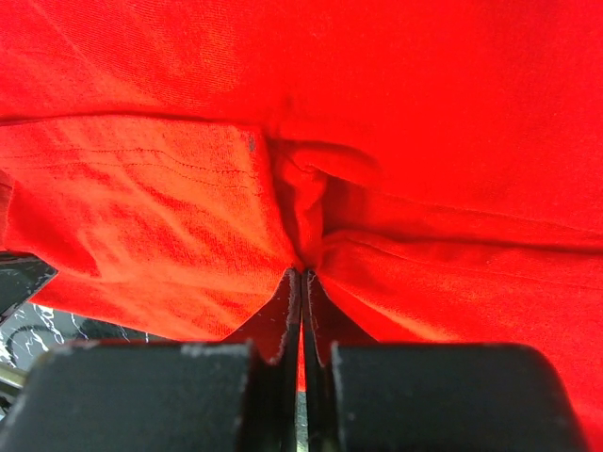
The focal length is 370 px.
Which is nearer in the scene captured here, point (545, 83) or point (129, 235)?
point (545, 83)

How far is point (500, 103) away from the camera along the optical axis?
0.337 feet

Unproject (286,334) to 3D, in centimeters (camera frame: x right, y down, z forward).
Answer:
(-0.4, 2.4, 8.3)

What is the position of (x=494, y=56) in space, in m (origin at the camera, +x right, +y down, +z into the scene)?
(0.050, -0.046, 0.097)

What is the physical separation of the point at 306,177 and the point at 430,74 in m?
0.051

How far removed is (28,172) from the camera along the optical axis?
0.591 ft

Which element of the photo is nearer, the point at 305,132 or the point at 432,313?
the point at 305,132

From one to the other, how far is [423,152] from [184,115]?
8.5 cm

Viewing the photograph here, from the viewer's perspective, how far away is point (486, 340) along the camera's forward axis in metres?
0.147

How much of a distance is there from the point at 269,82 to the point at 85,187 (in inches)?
4.41

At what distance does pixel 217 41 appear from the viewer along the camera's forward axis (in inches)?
4.51

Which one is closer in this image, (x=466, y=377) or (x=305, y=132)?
(x=466, y=377)

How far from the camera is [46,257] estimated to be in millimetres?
198

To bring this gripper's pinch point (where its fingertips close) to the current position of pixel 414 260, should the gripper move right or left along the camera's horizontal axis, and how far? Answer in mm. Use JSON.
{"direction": "right", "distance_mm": 43}

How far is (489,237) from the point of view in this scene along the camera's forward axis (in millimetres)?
128

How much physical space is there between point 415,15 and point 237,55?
0.054m

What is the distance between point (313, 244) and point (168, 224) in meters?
0.069

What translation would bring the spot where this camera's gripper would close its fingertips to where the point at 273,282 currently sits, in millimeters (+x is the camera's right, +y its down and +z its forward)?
(-12, 3, 9)

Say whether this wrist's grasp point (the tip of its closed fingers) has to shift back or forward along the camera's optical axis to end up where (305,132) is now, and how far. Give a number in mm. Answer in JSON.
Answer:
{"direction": "back", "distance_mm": 24}

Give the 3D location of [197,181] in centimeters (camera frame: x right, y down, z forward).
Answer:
(-4.2, -1.9, 14.2)

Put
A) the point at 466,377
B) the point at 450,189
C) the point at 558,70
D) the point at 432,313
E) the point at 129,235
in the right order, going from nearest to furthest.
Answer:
the point at 466,377, the point at 558,70, the point at 450,189, the point at 432,313, the point at 129,235

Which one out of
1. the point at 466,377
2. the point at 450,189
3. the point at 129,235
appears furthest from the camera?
the point at 129,235

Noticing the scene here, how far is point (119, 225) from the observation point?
17.6 centimetres

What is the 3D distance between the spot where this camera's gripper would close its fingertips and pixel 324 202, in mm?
32

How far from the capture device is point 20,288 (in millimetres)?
188

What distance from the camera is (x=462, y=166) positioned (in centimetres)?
11.6

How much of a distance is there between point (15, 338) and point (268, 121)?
389mm
